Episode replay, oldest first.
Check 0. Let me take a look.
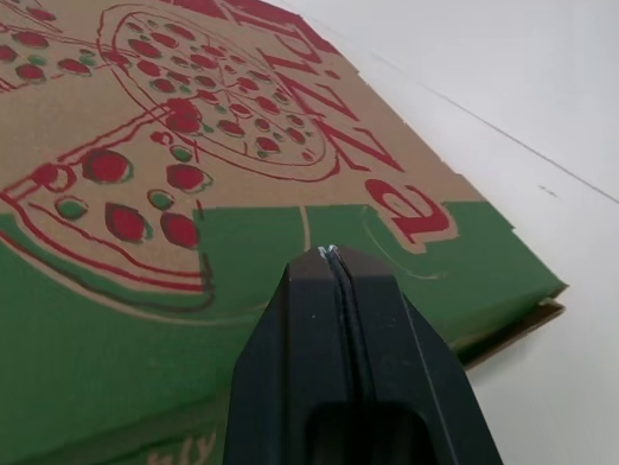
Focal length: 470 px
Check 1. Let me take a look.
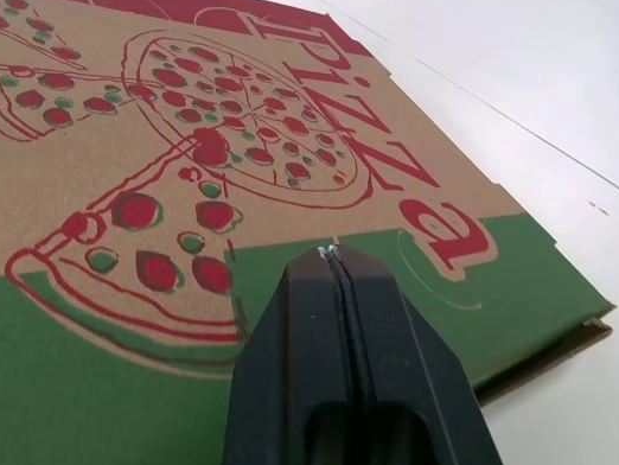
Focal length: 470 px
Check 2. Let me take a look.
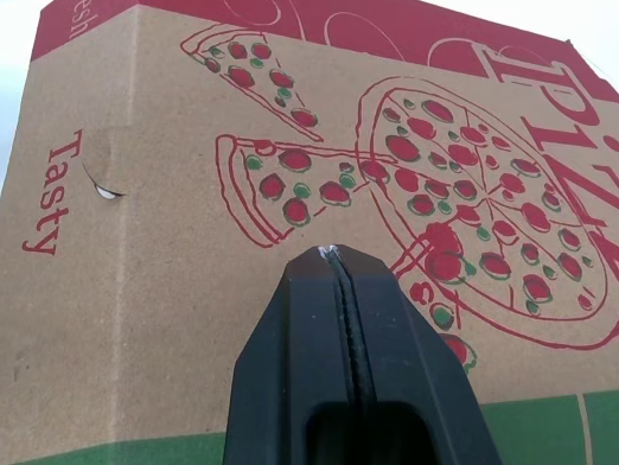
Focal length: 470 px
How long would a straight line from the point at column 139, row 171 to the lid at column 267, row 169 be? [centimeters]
Approximately 3.2 cm.
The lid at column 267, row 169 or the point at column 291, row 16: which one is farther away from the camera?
The point at column 291, row 16.
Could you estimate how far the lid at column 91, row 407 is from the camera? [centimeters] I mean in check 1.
Approximately 7.3 cm.
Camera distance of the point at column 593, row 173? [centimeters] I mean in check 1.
Approximately 27.0 cm.
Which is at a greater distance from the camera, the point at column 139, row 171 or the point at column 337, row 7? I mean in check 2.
The point at column 337, row 7.
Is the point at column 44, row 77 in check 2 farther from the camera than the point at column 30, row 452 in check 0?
Yes.
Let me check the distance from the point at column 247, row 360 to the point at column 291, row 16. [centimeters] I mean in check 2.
Approximately 13.0 cm.
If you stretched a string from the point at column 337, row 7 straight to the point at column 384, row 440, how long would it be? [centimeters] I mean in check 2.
Approximately 15.8 cm.
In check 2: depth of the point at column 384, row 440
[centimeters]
Approximately 6.2 cm.
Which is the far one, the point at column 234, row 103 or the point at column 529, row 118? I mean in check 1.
The point at column 529, row 118.
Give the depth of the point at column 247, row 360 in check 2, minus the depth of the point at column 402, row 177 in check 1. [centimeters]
-10.2 cm.
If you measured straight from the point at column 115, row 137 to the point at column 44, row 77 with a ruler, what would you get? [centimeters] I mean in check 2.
Approximately 5.1 cm.
